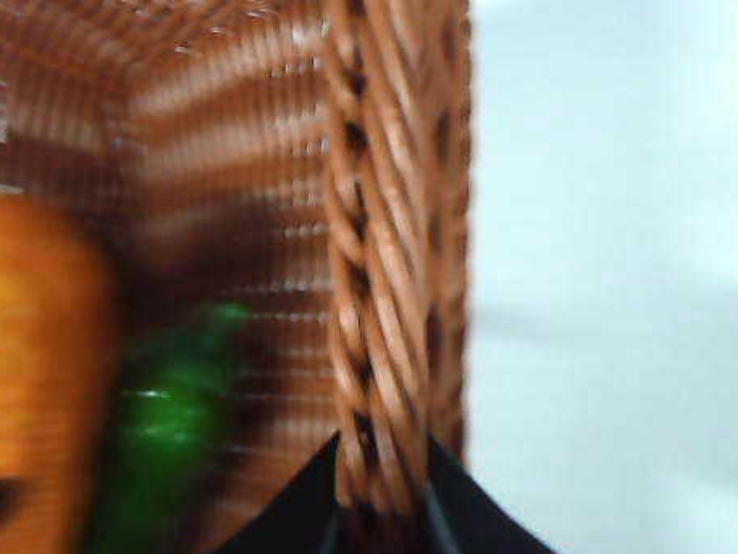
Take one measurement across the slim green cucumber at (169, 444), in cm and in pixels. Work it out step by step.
Actual size: about 3.2 cm
Opposite edges: (105, 431), (222, 455)
Size in the image = sqrt((222 - 105)^2 + (455 - 431)^2) = 119 px
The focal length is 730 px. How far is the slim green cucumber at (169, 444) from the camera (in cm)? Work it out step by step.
Distance from the camera = focal length * actual size / size in the image = 730 * 3.2 / 119 = 19.6 cm
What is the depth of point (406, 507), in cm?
10.3
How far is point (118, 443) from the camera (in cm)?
19.7
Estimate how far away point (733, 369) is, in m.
0.249
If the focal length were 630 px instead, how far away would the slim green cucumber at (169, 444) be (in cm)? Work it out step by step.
Distance from the camera = focal length * actual size / size in the image = 630 * 3.2 / 119 = 16.9 cm
